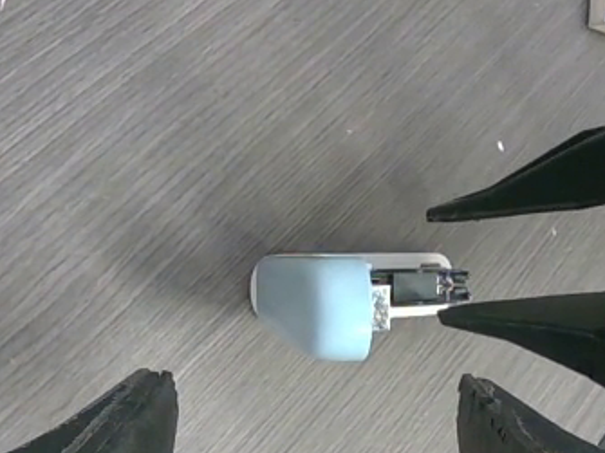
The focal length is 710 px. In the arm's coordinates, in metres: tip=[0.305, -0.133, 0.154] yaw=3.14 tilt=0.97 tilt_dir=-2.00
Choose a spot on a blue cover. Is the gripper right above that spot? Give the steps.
Blue cover: pixel (315, 300)
Going straight down, the gripper lands at: (123, 343)
Offset right in the picture ≈ 0.020 m
Offset up in the picture ≈ 0.018 m
Picture right, in the arm's axes = (cos(yaw), sin(yaw)) = (cos(3.14), sin(3.14)) = (-1.000, 0.002)
Picture up, in the arm's axes = (-sin(yaw), cos(yaw)) = (-0.002, -1.000)
Move = offset right * picture right + offset up * picture up = 0.020 * (-1.000, 0.002) + 0.018 * (-0.002, -1.000) = (-0.020, -0.018) m
Target = tip + move = (0.305, -0.133) + (-0.020, -0.018) = (0.285, -0.151) m
Length of the move = sqrt((-0.020)^2 + (-0.018)^2) = 0.027 m
Lined up (within 0.02 m)? 0.027 >= 0.02, so no
